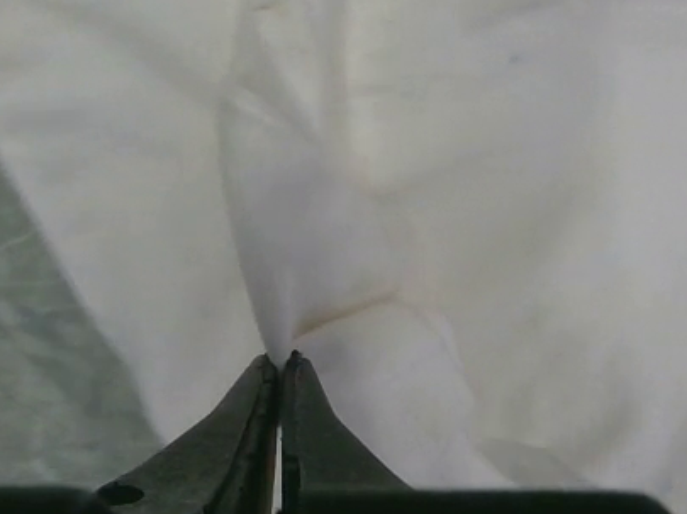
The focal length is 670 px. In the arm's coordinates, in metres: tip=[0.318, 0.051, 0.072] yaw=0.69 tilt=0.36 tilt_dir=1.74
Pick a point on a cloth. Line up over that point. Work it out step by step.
Cloth: at (485, 146)
Where the gripper would land: (258, 270)
Error right in the image ≈ 0.068 m
Error up in the image ≈ 0.027 m
Image right, in the arm's axes = (cos(yaw), sin(yaw)) = (cos(0.69), sin(0.69)) = (0.771, 0.637)
Image up, in the arm's axes = (-sin(yaw), cos(yaw)) = (-0.637, 0.771)
Move = error right × image right + error up × image up = 0.068 × (0.771, 0.637) + 0.027 × (-0.637, 0.771) = (0.035, 0.064) m
Goal = tip + move = (0.318, 0.051) + (0.035, 0.064) = (0.353, 0.115) m
Distance to move = √(0.035² + 0.064²) = 0.073 m
Lined up already (within 0.02 m)? 0.073 ≥ 0.02, so no
